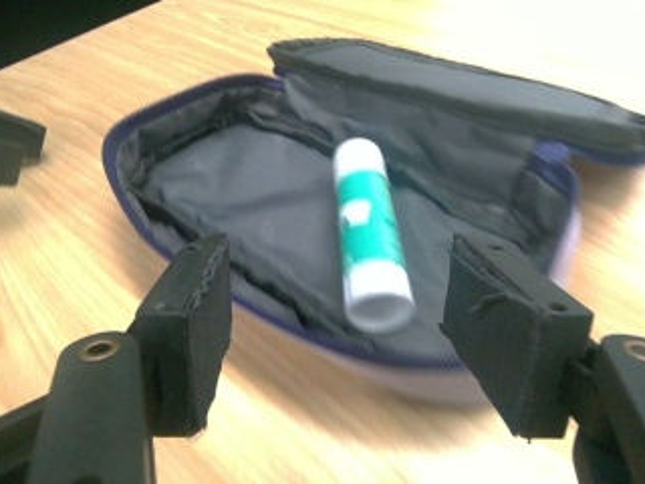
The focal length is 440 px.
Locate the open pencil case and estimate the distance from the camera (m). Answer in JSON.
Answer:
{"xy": [206, 182], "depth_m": 0.241}

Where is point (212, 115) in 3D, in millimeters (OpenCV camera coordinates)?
(-68, -78, 268)

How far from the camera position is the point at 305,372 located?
0.172m

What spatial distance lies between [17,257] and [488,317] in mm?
241

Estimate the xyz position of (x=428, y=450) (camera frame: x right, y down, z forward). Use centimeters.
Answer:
(3.6, 7.1, 15.0)

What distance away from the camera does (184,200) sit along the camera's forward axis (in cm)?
22.8

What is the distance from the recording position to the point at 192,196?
0.759ft

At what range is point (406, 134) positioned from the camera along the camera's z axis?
23.5 centimetres

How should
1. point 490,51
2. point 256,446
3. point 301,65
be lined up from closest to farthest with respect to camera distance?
point 256,446
point 301,65
point 490,51

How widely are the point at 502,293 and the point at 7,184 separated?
0.248m

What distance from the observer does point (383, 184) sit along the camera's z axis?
0.660ft

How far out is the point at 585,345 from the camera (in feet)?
0.235

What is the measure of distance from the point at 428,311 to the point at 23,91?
1.243 ft

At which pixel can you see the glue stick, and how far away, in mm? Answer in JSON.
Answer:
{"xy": [371, 234], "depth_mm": 173}

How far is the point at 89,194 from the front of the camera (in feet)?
0.841

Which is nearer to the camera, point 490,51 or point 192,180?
point 192,180

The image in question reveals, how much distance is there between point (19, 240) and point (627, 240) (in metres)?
0.309

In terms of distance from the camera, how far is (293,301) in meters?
0.181

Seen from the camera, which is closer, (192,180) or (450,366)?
(450,366)
